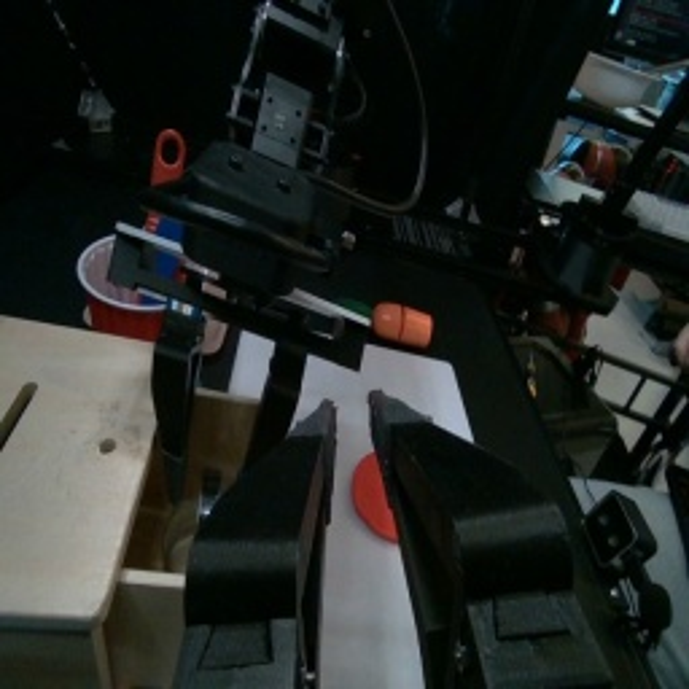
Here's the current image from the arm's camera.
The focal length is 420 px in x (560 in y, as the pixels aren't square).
Estimate how far from the lens the point at (469, 536) is. (in centimetres) Tell me briefly. -> Its depth is about 7.3 cm.
The point at (415, 504) nearer to the lens than the point at (273, 585)? Reply YES or NO. -> NO
Tell me the depth offset from the point at (259, 571) to the point at (267, 321). (in centimetres) Tell me briefly. -> It's 14.7 cm deeper.
